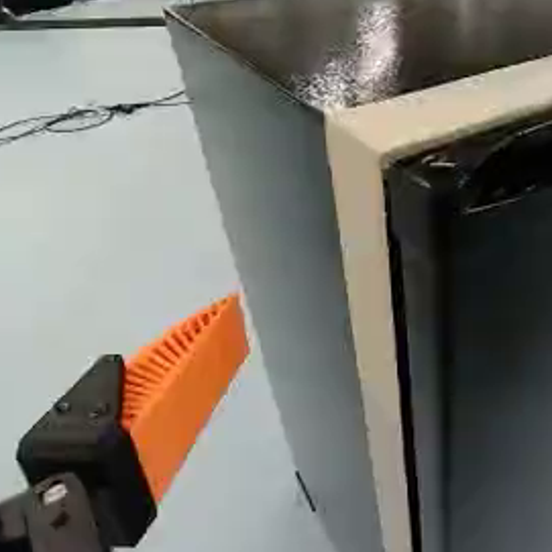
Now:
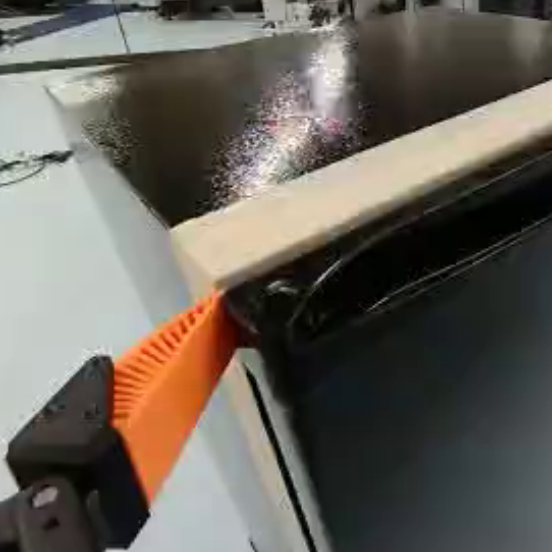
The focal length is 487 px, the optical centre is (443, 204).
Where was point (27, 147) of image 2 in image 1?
[97, 97]
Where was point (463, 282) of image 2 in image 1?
out of view
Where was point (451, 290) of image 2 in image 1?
out of view
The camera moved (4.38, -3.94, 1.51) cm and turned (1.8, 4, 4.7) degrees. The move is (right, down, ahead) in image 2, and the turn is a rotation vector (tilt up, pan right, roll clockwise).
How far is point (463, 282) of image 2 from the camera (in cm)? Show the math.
Same point in image 1: out of view, so can't triangulate
Depth ≈ 21.9 cm
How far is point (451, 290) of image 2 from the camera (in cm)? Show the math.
Same point in image 1: out of view, so can't triangulate
Depth ≈ 21.4 cm
